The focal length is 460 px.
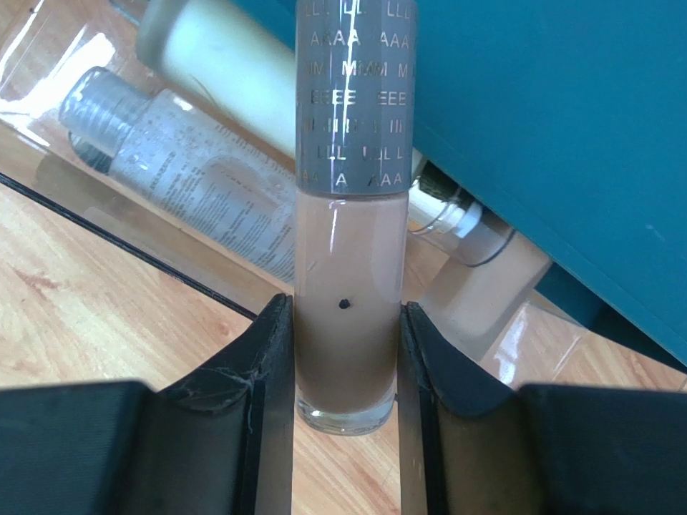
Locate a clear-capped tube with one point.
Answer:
(191, 172)

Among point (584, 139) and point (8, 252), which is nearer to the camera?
point (584, 139)

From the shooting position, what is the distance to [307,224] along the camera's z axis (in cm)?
12.3

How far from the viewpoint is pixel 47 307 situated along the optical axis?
27.7cm

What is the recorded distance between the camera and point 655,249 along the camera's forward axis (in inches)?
7.40

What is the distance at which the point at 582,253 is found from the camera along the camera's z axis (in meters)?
0.178

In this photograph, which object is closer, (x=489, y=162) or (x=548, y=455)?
(x=548, y=455)

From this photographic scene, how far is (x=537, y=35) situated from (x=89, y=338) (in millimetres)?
289

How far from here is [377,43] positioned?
104mm

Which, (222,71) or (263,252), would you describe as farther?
(263,252)

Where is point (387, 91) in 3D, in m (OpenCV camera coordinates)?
(0.010, -0.039, 0.109)

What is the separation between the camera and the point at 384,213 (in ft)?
0.390

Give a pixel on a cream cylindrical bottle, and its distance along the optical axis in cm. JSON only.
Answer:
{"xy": [223, 64], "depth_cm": 16.1}

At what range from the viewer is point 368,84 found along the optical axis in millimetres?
107

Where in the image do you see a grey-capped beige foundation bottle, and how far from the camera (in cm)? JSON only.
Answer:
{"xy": [350, 247], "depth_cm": 12.0}

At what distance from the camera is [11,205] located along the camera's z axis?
10.35 inches

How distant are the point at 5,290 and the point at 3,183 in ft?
0.204

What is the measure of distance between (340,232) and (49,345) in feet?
0.816

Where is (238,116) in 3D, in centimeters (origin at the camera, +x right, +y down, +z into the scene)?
(-3.8, -5.1, 16.7)
